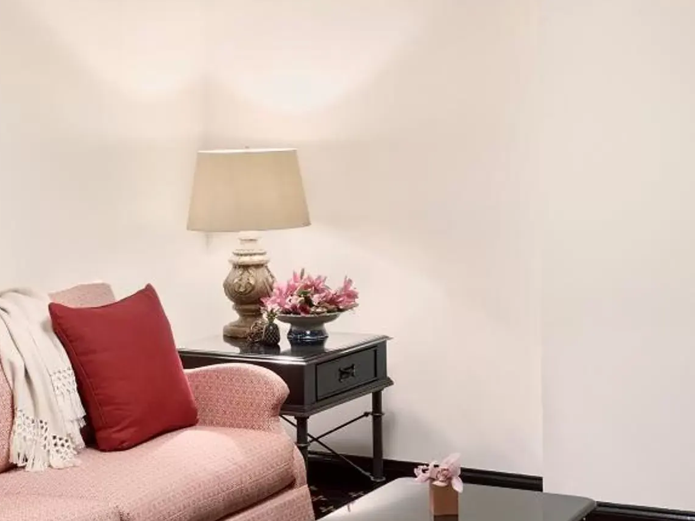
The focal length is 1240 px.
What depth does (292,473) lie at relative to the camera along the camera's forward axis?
14.1ft

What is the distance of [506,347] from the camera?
497cm

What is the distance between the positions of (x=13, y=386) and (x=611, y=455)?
212 centimetres

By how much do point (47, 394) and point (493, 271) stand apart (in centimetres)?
184

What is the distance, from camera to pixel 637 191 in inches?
173

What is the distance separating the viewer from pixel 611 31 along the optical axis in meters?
4.39

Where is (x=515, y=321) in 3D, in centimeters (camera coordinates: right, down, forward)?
(67, 24, 494)

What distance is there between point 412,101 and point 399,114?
81 mm

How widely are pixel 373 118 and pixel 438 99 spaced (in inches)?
12.2

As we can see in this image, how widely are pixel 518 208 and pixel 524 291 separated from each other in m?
0.33

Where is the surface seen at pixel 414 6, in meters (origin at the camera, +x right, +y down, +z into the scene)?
(0.28, -1.04, 5.02)

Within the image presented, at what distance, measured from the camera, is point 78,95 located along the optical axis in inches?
188

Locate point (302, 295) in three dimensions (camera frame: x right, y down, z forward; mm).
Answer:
(-169, 131, 4725)

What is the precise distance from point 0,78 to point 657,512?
2.82 metres

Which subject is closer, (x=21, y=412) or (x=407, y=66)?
(x=21, y=412)

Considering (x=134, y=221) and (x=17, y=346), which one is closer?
(x=17, y=346)

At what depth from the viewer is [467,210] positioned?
499 centimetres

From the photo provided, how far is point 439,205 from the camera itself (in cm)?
505

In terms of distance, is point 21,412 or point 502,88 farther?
point 502,88

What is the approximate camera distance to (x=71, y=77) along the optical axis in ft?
15.6

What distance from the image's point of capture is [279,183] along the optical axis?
4786 mm
